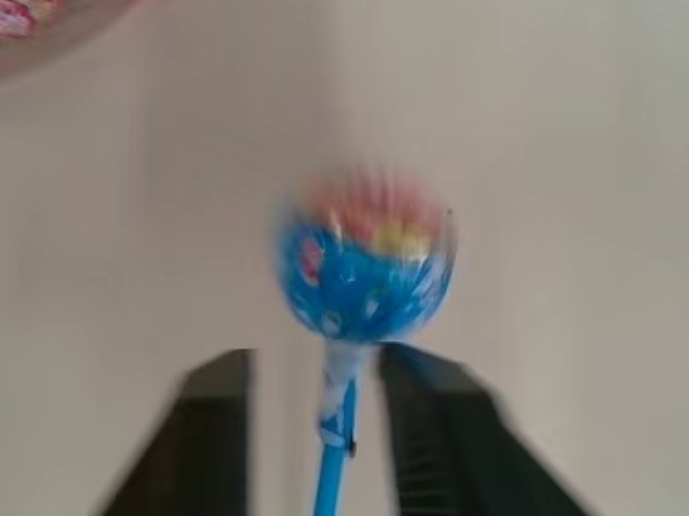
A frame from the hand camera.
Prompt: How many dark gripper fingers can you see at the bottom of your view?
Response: Two fingers

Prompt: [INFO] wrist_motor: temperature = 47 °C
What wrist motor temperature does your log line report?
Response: The log line reports a wrist motor temperature of 47 °C.

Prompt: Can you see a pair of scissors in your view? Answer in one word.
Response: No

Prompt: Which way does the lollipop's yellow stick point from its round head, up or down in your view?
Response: The stick points down, but it is blue rather than yellow.

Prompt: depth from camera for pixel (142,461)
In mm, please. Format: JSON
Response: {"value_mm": 74}

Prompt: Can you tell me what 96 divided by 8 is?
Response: It is 12

